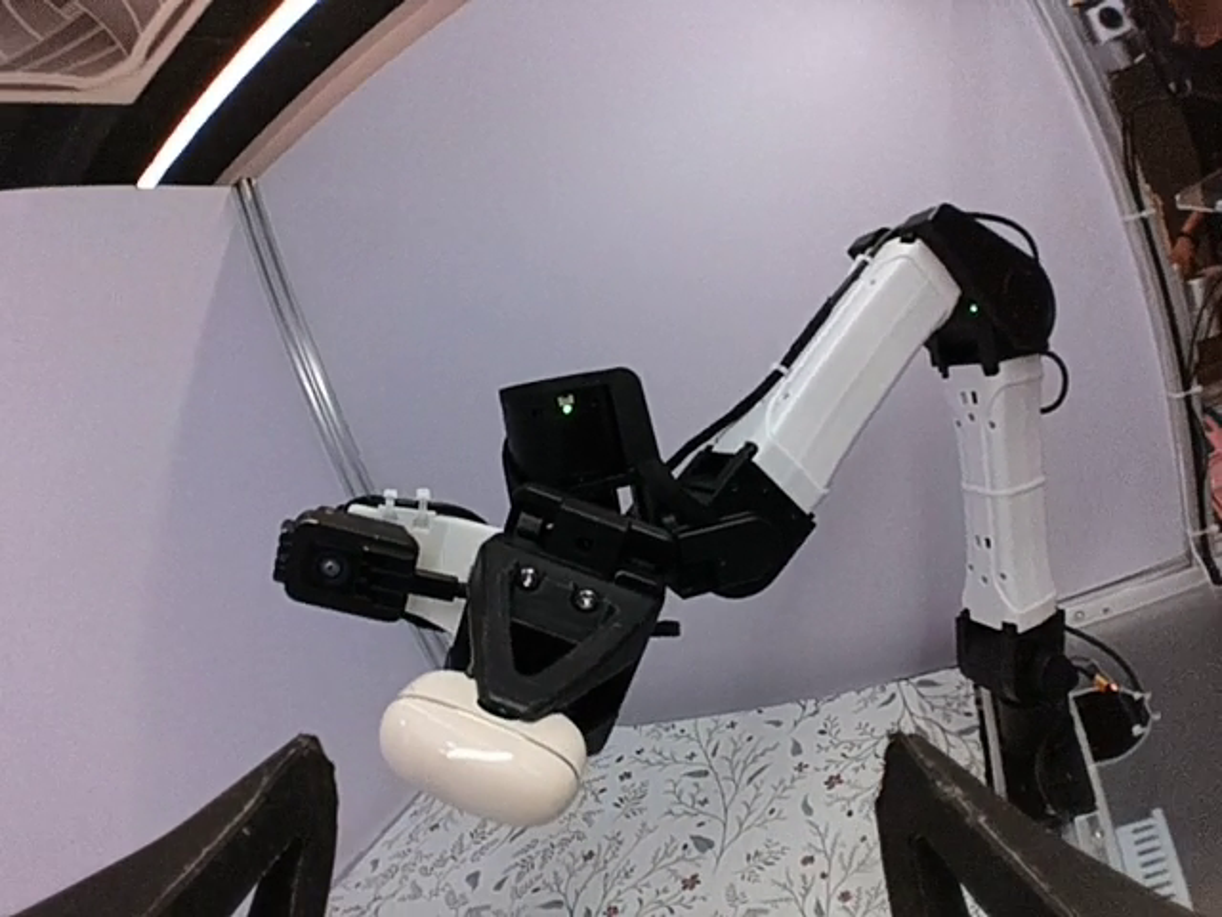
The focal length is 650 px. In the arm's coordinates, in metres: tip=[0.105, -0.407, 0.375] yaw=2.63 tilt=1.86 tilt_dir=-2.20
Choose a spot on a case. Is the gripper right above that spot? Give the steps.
Case: pixel (482, 751)
Where the gripper would land: below the image
Error right in the image: about -0.038 m
Error up in the image: about 0.046 m
Image right, in the arm's axes = (cos(yaw), sin(yaw)) = (cos(2.63), sin(2.63)) = (-0.872, 0.490)
Image up, in the arm's axes = (-sin(yaw), cos(yaw)) = (-0.490, -0.872)
Move = error right * image right + error up * image up = -0.038 * (-0.872, 0.490) + 0.046 * (-0.490, -0.872) = (0.011, -0.059) m
Target = tip + move = (0.105, -0.407) + (0.011, -0.059) = (0.116, -0.466) m
Length of the move = sqrt(0.011^2 + (-0.059)^2) = 0.060 m
Lined up (within 0.02 m)? 0.060 >= 0.02, so no
